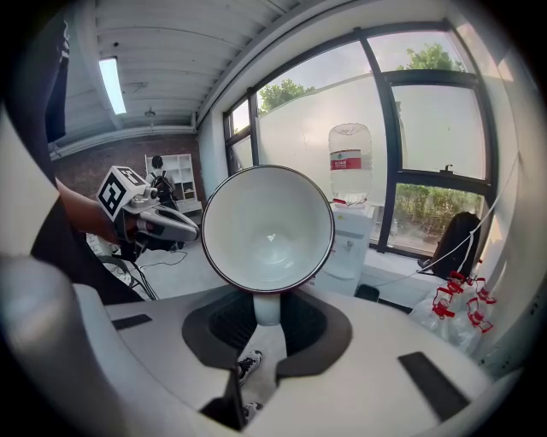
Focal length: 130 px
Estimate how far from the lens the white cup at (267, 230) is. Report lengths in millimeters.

The white cup at (267, 230) sits about 97 millimeters away.

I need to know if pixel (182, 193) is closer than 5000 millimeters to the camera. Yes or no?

Yes.

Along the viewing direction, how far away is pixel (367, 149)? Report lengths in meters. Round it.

Looks like 0.55 meters.

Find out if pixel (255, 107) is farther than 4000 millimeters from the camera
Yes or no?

No.

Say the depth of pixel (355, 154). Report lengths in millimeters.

Close to 563 millimeters.

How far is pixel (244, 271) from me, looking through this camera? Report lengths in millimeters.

About 80 millimeters from the camera.

